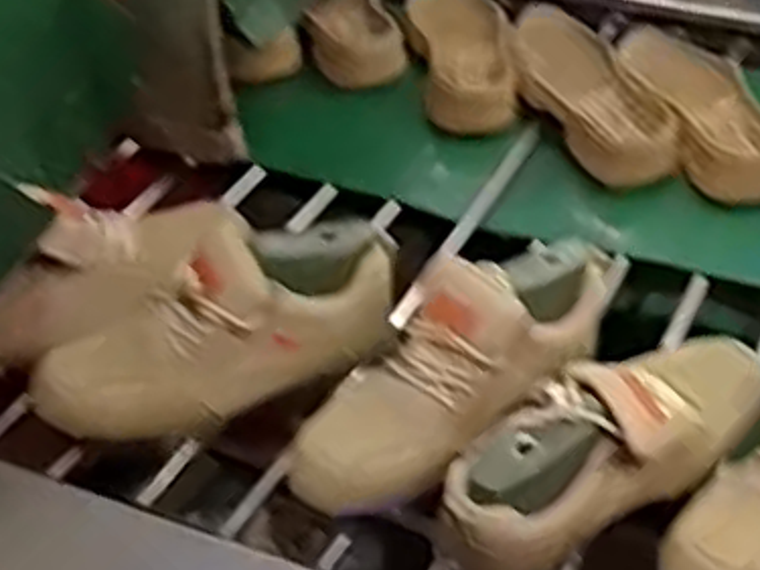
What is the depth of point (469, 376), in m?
0.728
